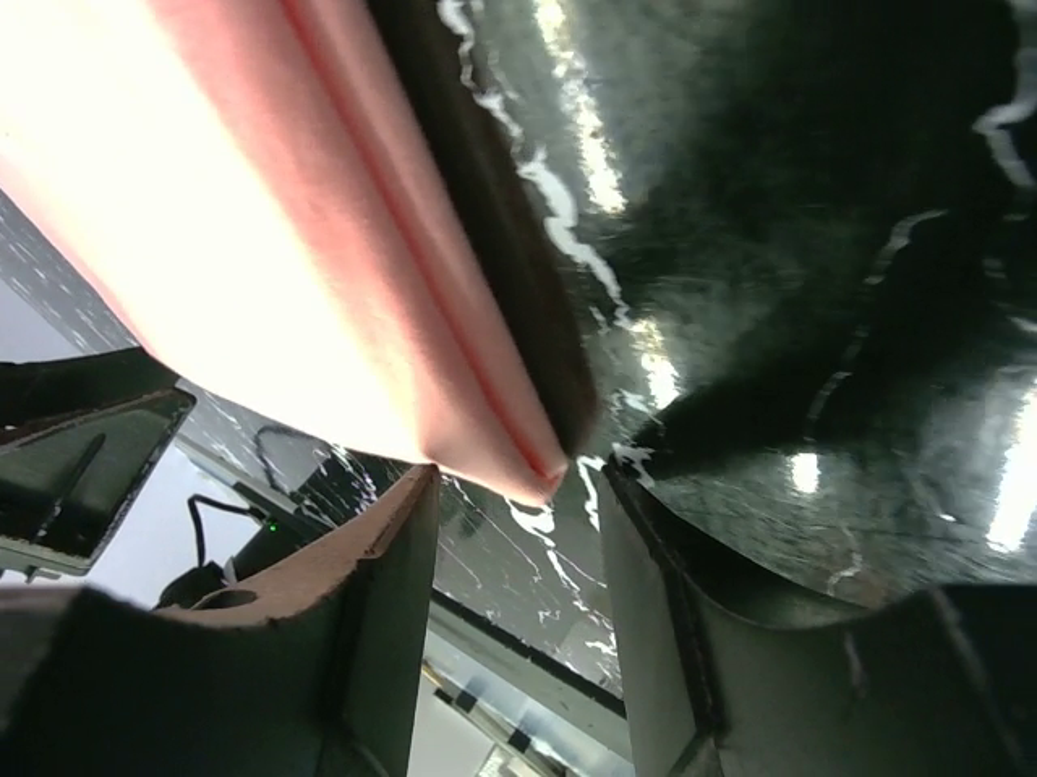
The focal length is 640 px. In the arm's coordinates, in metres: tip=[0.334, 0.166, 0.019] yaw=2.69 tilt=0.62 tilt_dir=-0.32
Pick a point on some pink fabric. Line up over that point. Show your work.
Pink fabric: at (221, 157)
Where the gripper would land: (517, 478)
Gap right in the image ≈ -0.042 m
Gap up in the image ≈ 0.077 m
Image right, in the arm's axes = (cos(yaw), sin(yaw)) = (cos(2.69), sin(2.69)) = (-0.900, 0.436)
Image up, in the arm's axes = (-sin(yaw), cos(yaw)) = (-0.436, -0.900)
Move = gap right · image right + gap up · image up = -0.042 · (-0.900, 0.436) + 0.077 · (-0.436, -0.900) = (0.004, -0.088) m
New position = tip + move = (0.334, 0.166) + (0.004, -0.088) = (0.338, 0.078) m
Length of the move = √(0.004² + (-0.088)²) = 0.088 m
Already lined up (within 0.02 m)? 0.088 ≥ 0.02, so no
